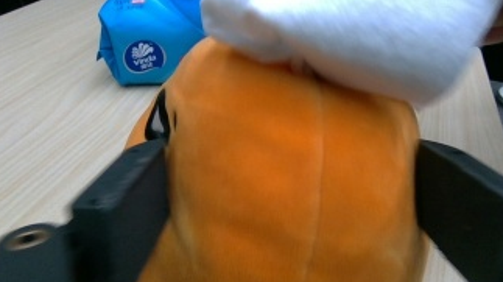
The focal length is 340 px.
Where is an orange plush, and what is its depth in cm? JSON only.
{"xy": [293, 243], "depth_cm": 7.6}
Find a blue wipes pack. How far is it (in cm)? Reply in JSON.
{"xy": [151, 8], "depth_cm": 27.8}
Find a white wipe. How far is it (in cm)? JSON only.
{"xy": [391, 31], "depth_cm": 6.8}
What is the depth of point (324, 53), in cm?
7.2
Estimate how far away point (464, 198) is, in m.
0.07
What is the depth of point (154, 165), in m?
0.08
